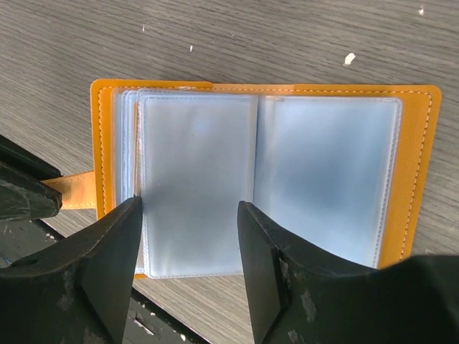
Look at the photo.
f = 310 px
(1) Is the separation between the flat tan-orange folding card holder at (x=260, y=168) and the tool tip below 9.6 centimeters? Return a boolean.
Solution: True
